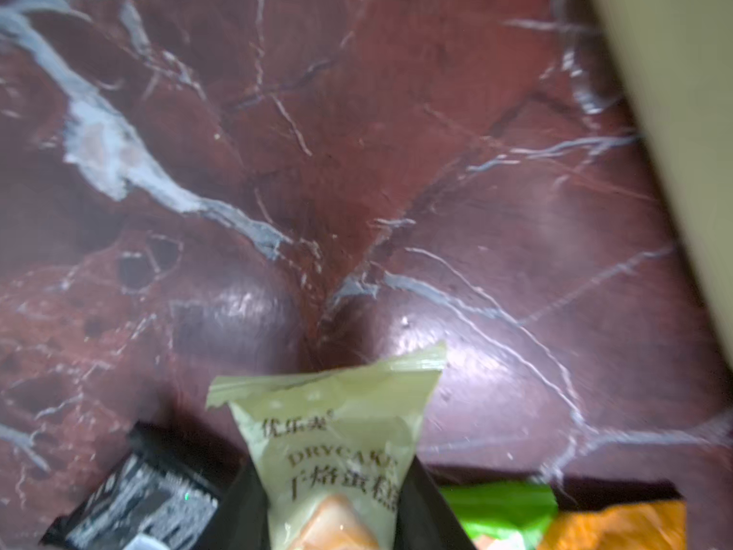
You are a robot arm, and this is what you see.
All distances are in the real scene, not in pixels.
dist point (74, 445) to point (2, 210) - 8.8 centimetres
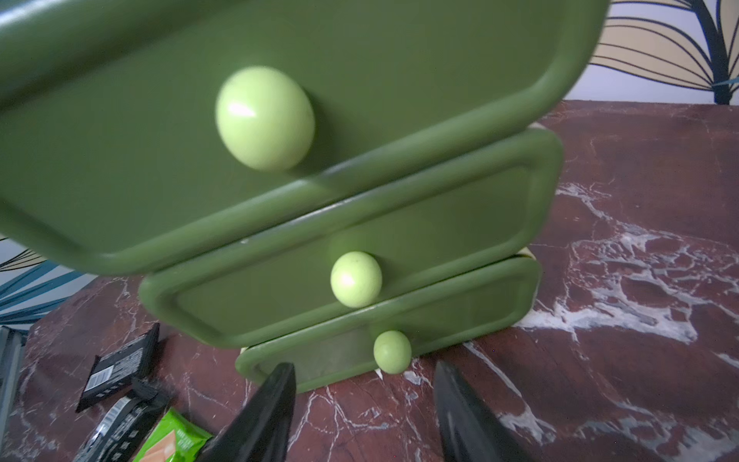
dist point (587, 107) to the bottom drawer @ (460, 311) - 34.2 centimetres
